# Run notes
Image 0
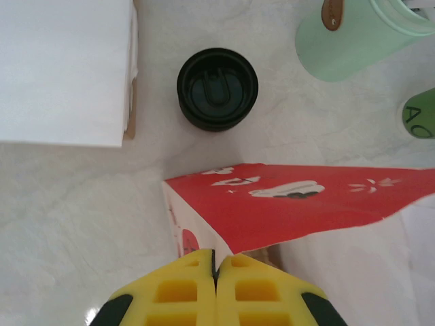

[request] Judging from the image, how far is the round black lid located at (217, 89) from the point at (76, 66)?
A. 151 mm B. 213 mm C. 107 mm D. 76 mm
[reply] A
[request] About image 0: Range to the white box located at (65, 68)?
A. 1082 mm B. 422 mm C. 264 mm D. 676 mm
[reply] C
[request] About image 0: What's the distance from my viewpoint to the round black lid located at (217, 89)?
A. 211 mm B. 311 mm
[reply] B
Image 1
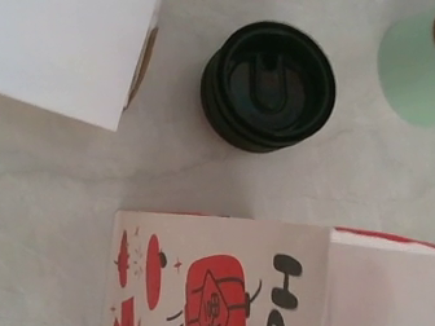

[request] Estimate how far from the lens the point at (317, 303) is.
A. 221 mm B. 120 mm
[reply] B
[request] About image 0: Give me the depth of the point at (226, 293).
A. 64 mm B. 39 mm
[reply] A
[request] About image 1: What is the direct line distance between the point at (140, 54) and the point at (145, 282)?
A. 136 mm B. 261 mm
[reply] A
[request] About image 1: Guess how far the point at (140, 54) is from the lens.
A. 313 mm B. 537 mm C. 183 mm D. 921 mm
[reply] A
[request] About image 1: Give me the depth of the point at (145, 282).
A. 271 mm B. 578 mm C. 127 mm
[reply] A
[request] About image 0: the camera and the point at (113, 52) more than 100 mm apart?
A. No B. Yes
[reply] B
